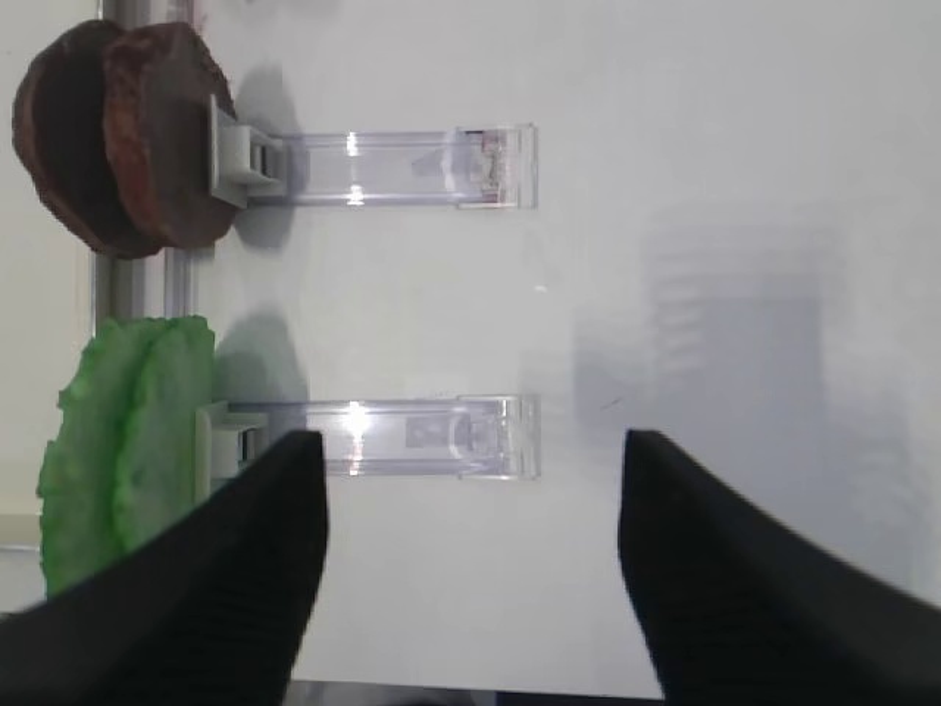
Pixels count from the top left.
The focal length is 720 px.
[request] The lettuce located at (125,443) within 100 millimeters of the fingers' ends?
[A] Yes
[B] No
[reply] B
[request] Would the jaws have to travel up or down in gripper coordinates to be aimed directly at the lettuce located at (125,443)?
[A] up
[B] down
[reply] B
